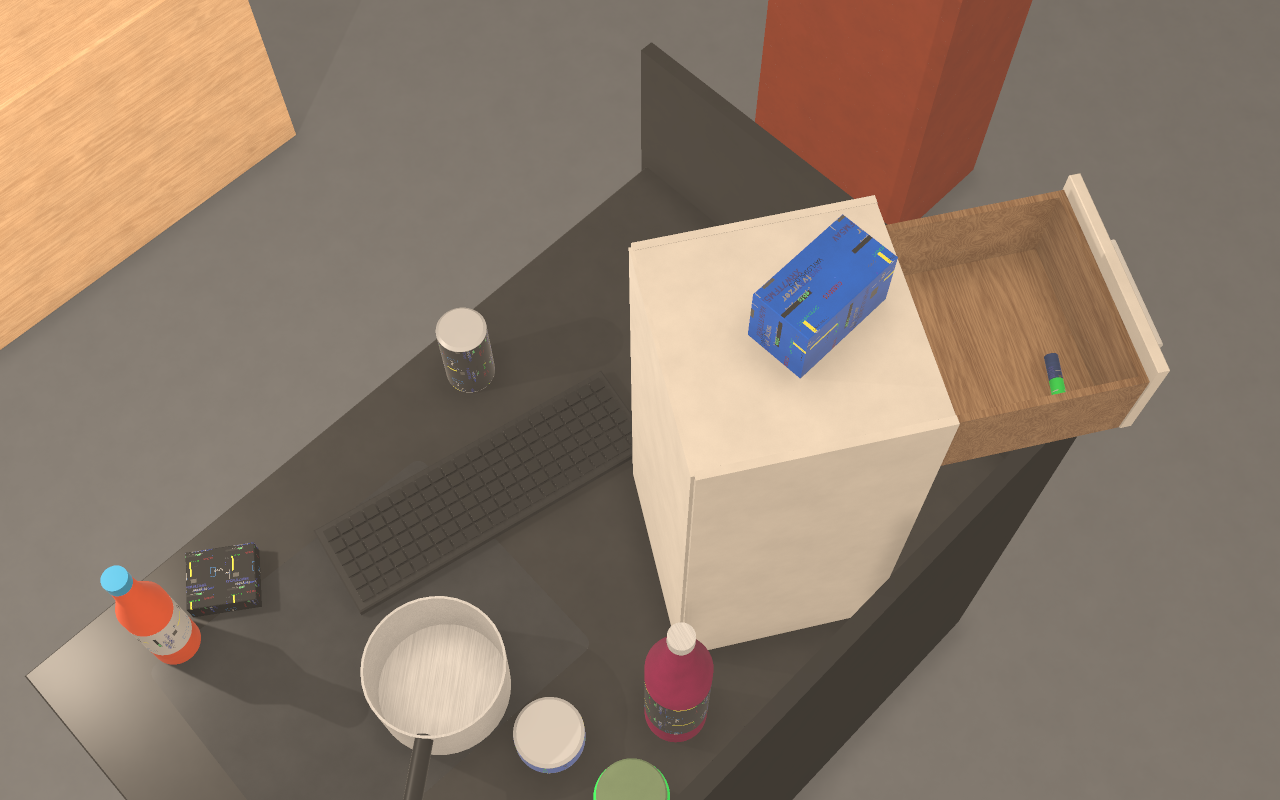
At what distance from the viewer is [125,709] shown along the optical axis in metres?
1.710

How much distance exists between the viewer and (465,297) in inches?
105.50

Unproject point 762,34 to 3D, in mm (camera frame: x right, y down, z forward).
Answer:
(259, -774, 2970)

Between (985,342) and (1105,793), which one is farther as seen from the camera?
(1105,793)

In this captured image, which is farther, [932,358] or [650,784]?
[650,784]

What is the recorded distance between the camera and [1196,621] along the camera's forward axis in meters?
2.385

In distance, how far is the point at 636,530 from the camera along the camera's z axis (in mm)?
1813

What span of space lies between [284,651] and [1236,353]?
1.829 metres

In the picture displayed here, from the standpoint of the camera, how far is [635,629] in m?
1.754

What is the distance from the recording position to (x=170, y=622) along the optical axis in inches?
64.71

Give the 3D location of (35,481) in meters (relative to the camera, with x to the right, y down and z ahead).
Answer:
(-1.081, 0.146, 2.509)

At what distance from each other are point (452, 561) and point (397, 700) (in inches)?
7.38

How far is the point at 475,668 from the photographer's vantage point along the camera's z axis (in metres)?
1.727

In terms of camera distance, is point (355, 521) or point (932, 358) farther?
point (355, 521)

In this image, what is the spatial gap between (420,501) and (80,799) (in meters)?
0.915

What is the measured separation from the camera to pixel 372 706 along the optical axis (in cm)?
161.5

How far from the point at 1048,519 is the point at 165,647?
151.4 cm
